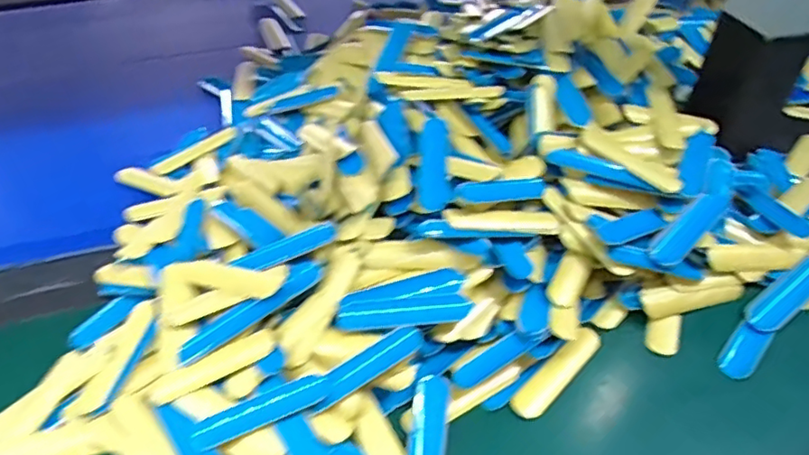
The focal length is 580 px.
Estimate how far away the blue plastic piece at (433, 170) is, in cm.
31.9
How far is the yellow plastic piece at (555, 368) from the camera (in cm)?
28.5
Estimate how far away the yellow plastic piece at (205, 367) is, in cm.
27.6
